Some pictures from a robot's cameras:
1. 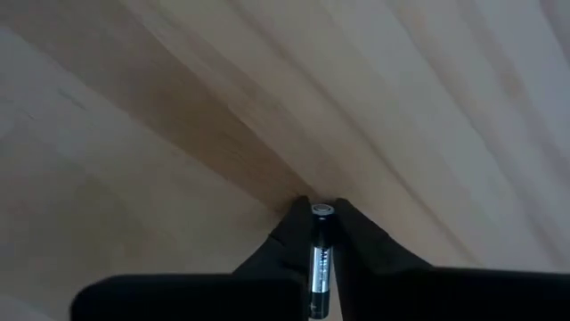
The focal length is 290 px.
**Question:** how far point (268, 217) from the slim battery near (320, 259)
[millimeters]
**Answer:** 22

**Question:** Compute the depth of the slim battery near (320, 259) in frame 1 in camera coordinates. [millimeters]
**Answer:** 94

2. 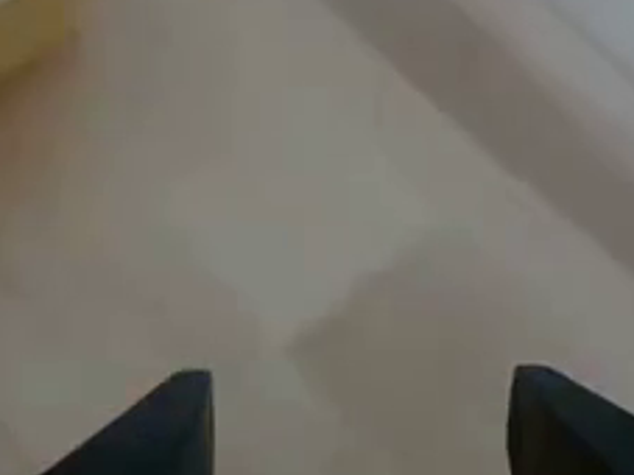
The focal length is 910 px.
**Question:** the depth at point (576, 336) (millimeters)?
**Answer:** 182

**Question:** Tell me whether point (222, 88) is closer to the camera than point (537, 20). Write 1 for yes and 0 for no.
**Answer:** 1

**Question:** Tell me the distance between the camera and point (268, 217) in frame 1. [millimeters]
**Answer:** 98

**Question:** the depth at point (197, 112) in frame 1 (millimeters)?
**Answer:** 86

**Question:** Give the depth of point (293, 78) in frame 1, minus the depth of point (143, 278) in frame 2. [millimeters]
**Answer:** -76

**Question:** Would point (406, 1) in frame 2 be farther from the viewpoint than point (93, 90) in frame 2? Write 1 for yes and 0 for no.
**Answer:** 1

